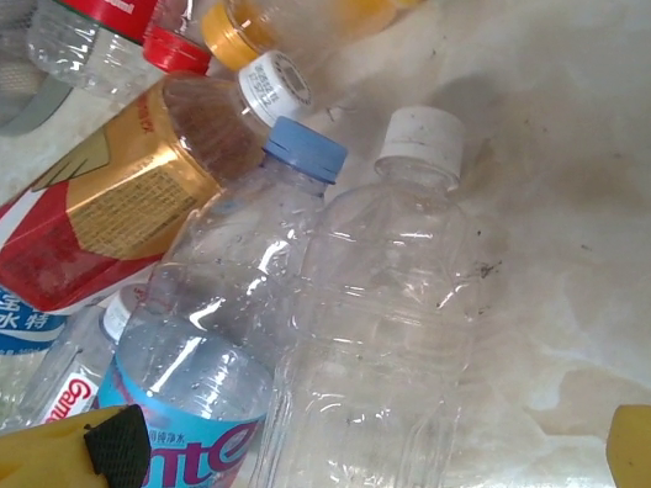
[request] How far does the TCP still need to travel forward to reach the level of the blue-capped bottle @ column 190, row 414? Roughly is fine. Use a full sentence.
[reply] The forward distance from the fingertips along the gripper's pointing direction to the blue-capped bottle @ column 190, row 414 is 7 centimetres.
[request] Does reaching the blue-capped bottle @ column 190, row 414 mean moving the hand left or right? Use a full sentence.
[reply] Compared with the jaws, the blue-capped bottle @ column 190, row 414 is off to the left.
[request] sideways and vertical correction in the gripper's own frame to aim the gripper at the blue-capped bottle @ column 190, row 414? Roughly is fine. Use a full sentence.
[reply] In the end effector's frame, pointing the fingers straight at the blue-capped bottle @ column 190, row 414 calls for a shift of 7 centimetres left and 6 centimetres down.
